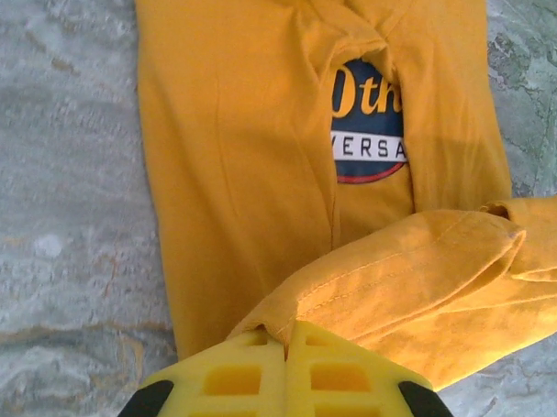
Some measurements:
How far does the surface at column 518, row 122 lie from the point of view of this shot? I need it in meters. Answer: Looks like 0.309 m.
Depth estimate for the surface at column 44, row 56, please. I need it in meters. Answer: 0.161 m.
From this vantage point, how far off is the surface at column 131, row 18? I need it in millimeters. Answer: About 177 mm.
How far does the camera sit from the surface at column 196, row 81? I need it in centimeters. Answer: Looks like 17.9 cm.
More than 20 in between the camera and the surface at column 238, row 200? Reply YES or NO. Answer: NO
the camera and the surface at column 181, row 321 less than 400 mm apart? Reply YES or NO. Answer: YES
